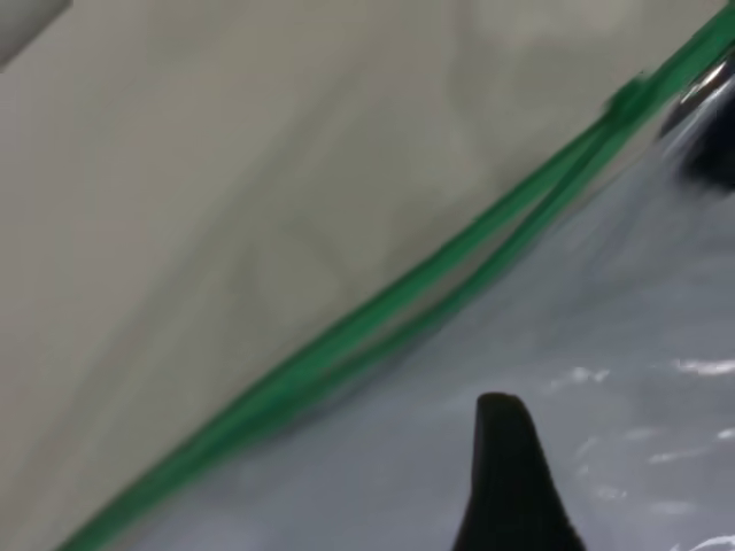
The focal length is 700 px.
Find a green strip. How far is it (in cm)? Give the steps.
Pixel: (310, 375)
Edge pixels: (397, 282), (432, 325)
Span in pixels = √((432 - 397)² + (325 - 282)²) = 55 px
Actual span ≈ 2.7 cm
Distance = focal length · actual span / span in pixels = 700 · 2.7 / 55 = 34.4 cm
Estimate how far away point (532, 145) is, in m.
0.357
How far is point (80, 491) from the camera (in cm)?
30.4
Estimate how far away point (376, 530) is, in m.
0.305
